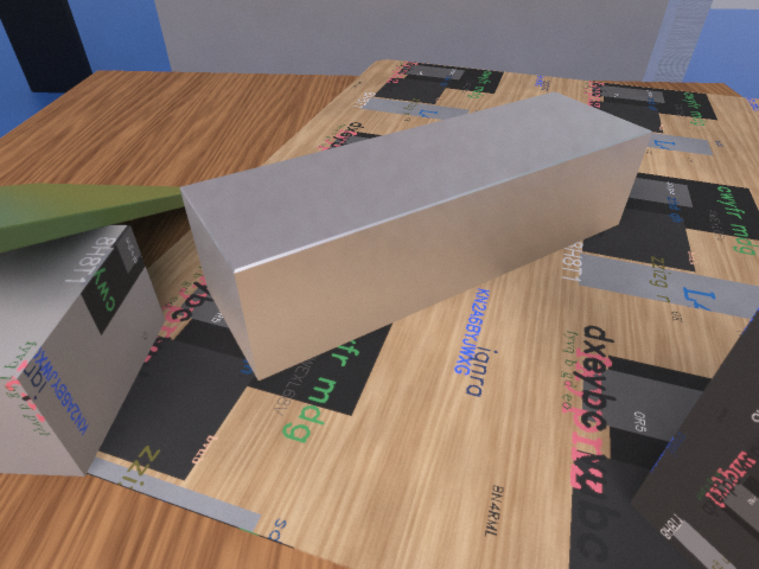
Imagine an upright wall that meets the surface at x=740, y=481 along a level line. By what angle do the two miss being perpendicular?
90 degrees.
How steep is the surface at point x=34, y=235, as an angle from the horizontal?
89 degrees.
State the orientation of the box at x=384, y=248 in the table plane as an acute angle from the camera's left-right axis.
32 degrees.
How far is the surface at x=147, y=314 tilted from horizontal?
90 degrees.
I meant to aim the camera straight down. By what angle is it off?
50 degrees.
